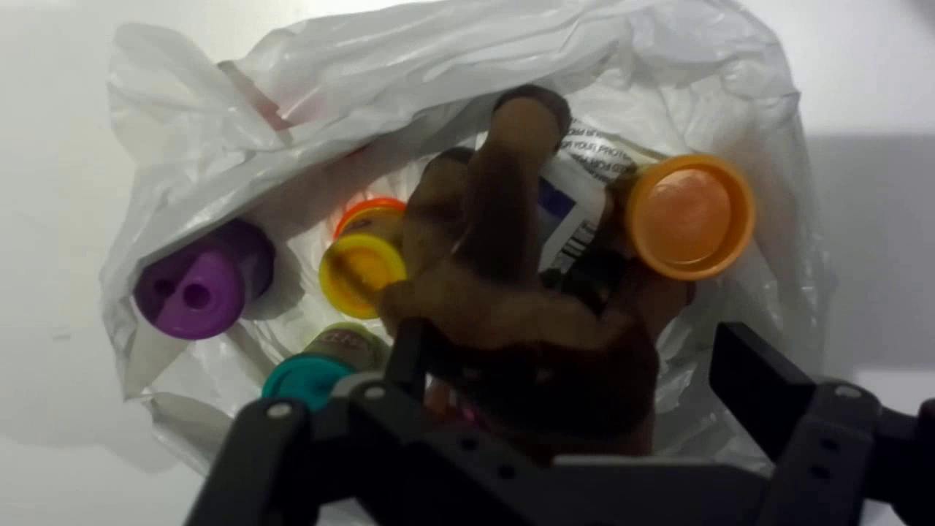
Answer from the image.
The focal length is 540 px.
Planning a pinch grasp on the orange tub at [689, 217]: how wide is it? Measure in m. 0.051
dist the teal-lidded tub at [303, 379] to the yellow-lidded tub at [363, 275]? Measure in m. 0.058
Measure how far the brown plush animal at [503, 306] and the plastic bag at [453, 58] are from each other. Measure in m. 0.097
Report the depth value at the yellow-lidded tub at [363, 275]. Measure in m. 0.223
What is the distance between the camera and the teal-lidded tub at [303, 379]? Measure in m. 0.240
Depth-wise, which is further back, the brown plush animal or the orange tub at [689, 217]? orange tub
